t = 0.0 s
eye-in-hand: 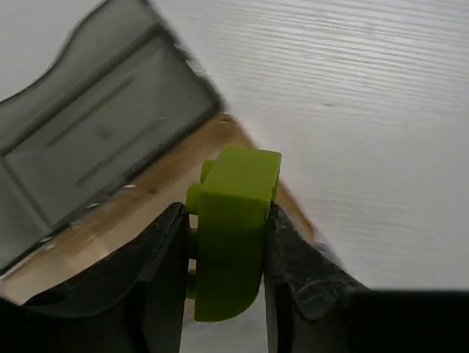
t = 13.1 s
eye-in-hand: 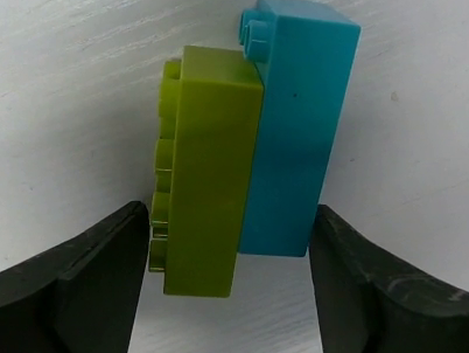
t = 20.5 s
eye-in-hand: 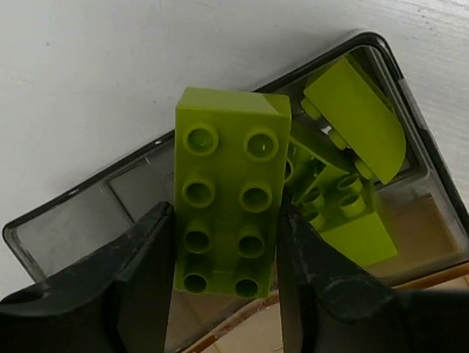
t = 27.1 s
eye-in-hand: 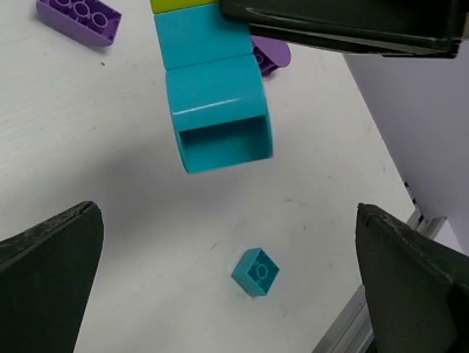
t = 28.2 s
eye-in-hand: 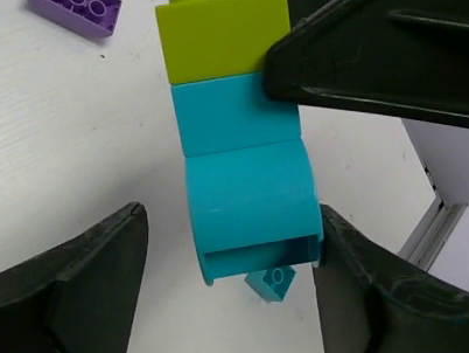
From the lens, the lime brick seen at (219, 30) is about four inches away.
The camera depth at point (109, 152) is fourteen inches.
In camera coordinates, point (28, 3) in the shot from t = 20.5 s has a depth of eight inches.
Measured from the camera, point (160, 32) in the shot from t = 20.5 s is eight inches away.
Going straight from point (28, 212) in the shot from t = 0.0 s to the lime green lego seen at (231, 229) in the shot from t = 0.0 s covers nine inches.
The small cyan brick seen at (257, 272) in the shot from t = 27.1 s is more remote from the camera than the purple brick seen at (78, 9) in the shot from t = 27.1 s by two inches.
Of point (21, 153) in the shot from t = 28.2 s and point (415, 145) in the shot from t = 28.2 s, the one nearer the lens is point (21, 153) in the shot from t = 28.2 s.
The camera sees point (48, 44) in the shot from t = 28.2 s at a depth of thirteen inches.
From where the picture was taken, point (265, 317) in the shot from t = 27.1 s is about eighteen inches away.
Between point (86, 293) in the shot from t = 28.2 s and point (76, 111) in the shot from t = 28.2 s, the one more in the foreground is point (86, 293) in the shot from t = 28.2 s.
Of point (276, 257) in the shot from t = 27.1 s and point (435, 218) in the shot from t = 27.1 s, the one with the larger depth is point (435, 218) in the shot from t = 27.1 s.
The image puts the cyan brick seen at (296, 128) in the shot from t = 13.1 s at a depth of four inches.
